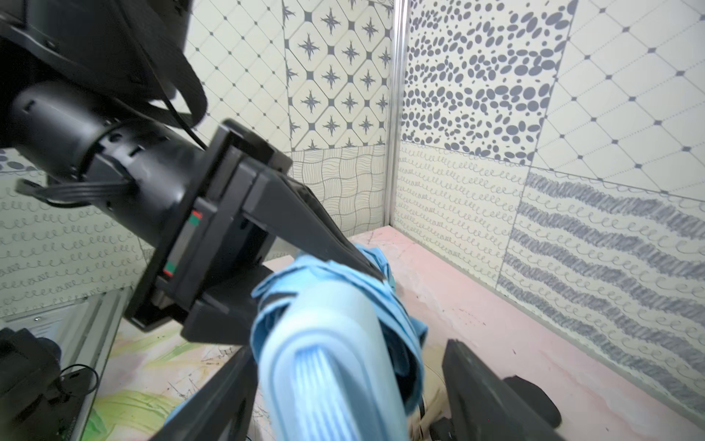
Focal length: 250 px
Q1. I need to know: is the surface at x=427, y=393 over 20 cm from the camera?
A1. Yes.

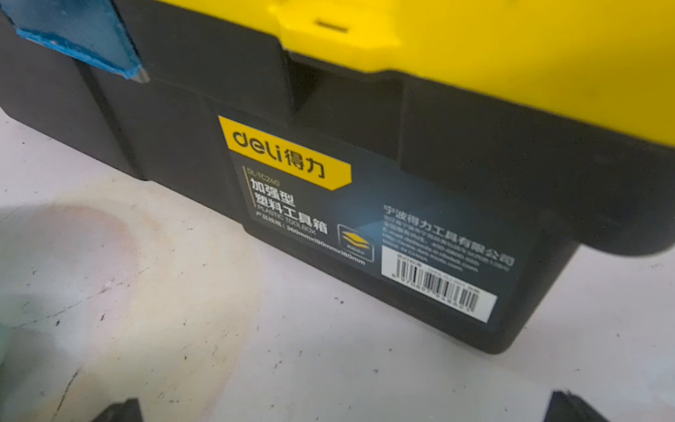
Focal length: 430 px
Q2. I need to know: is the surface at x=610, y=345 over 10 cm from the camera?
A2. Yes.

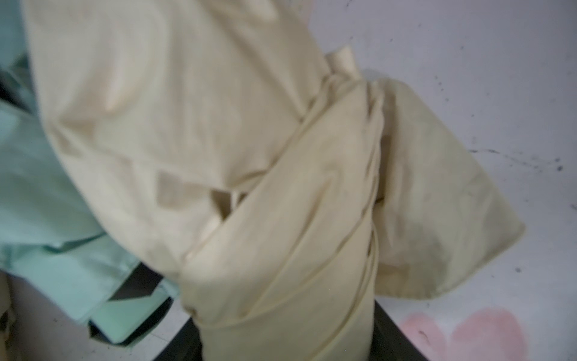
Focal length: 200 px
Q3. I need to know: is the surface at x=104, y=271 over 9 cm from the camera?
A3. No.

